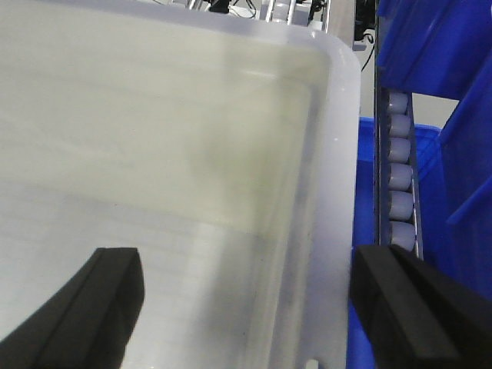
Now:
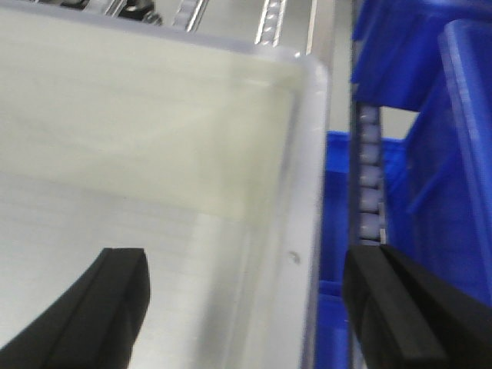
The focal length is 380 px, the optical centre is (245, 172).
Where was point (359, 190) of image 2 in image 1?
[388, 194]
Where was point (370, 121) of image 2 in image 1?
[400, 111]
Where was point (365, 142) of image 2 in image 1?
[394, 136]
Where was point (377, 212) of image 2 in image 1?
[411, 221]
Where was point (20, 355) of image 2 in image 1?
on the gripper
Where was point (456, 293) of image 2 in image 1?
on the gripper
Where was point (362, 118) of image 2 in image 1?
[390, 106]
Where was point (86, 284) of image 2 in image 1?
on the gripper
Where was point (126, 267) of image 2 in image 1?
on the gripper
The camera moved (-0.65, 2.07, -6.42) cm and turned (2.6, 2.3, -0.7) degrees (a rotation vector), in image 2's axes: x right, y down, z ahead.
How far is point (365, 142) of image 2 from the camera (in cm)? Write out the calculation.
In image 1: (394, 136)
Lens distortion: small
With the camera's turn undone = (394, 136) rotated by (-2.6, -2.3, 0.7) degrees = (377, 155)
Disparity in y = 155 − 142 = 13 px
Pixels from centre = 155 − 172 = -17 px
Depth = (focal length × move down − pixels from centre × move ahead) ÷ disparity = (380 × 2.07 − (-17) × (-6.42)) ÷ 13 = (786.6 − 109.14) ÷ 13 = 677.46 ÷ 13 = 52.1 cm
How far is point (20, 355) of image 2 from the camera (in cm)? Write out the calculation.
In image 1: it moves with the camera, so can't triangulate
Depth by eye ≈ 6.9 cm
